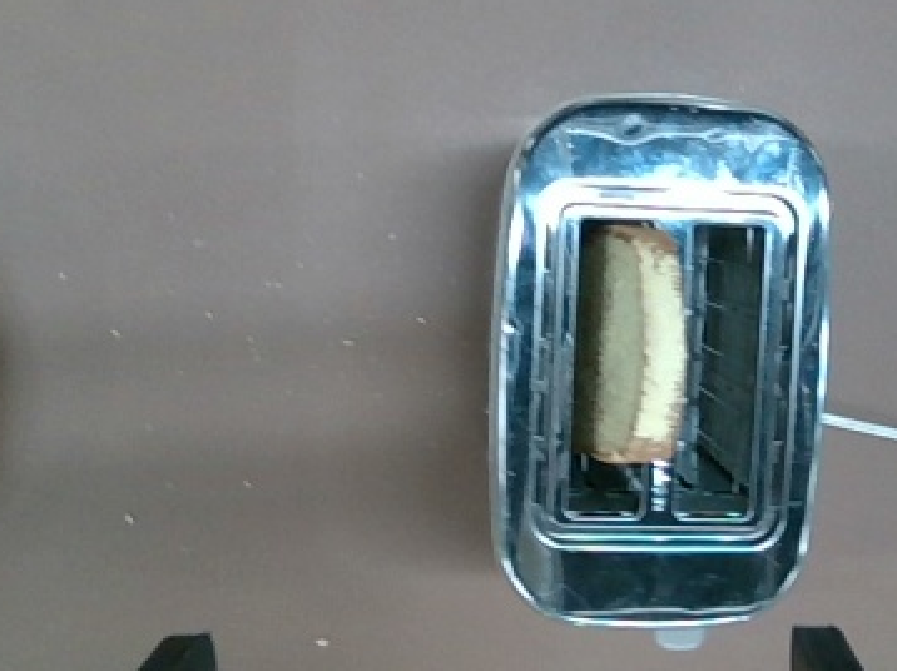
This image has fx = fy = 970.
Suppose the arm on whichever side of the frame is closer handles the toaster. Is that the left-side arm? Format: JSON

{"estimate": "no"}

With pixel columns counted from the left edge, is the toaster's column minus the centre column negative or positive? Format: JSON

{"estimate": "positive"}

